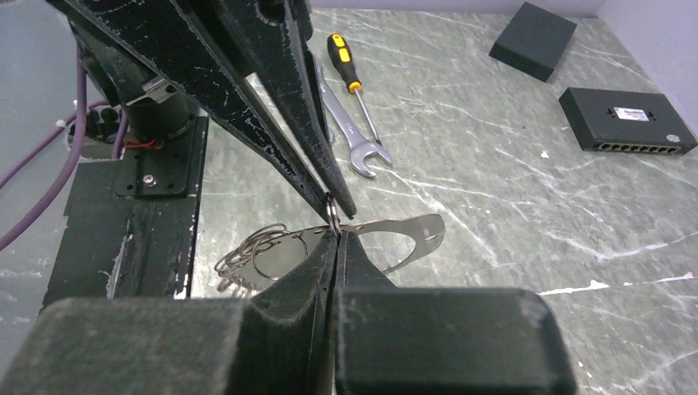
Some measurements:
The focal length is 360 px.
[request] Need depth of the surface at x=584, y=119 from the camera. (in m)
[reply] 0.487 m
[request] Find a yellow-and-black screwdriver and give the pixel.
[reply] x=346, y=74
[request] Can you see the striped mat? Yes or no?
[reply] No
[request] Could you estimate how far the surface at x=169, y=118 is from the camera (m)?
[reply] 0.385 m
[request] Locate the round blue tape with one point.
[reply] Not in the image
